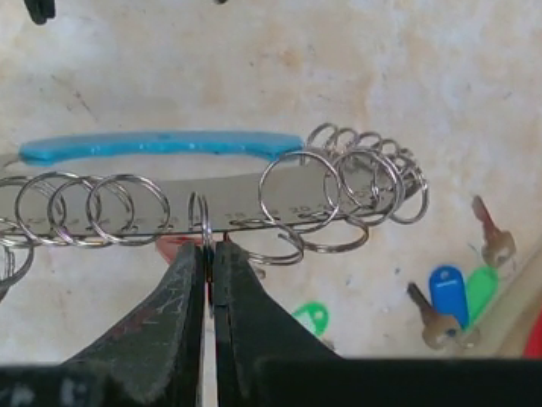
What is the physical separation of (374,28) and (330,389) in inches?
13.22

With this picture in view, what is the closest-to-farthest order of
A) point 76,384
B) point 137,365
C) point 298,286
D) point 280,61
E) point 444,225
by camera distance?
point 76,384 < point 137,365 < point 280,61 < point 298,286 < point 444,225

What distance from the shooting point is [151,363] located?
0.247 feet

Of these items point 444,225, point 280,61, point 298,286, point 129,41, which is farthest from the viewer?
point 444,225

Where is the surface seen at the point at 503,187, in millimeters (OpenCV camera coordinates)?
(151, -11, 399)

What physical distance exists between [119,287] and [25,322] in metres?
0.052

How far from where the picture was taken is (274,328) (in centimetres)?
9.1

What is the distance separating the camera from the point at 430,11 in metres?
0.356

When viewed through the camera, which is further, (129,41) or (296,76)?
(296,76)

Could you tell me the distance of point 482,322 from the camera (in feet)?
1.319

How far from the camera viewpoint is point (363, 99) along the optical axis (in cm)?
35.2

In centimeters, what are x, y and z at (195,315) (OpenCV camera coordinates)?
(-1.3, 1.9, 10.0)

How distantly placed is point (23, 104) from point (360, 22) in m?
0.192

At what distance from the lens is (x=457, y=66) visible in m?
0.369

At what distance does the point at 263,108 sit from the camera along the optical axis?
332mm

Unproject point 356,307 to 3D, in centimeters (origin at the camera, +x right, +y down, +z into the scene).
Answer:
(5.2, 6.4, 37.7)

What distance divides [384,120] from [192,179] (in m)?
0.123

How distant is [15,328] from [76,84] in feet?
0.434

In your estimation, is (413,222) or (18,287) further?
(413,222)

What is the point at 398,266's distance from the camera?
0.382 meters

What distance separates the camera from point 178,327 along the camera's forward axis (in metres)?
0.090

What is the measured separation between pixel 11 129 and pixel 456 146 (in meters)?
0.262

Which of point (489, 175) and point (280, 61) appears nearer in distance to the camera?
point (280, 61)
